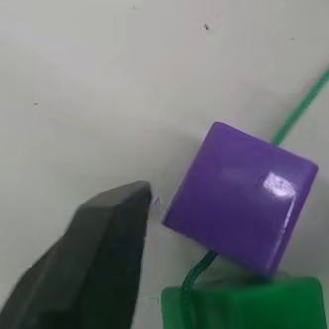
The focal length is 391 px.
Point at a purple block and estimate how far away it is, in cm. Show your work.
Location: (242, 196)
Edge pixels: (186, 173), (296, 223)
Size in pixels = √((296 - 186)² + (223 - 173)²) = 121 px
Real size ≈ 2.9 cm
Distance from the camera = focal length × real size / size in pixels = 391 × 2.9 / 121 = 9.4 cm
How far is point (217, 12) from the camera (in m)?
0.13
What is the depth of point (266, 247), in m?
0.09
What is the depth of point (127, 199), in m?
0.08
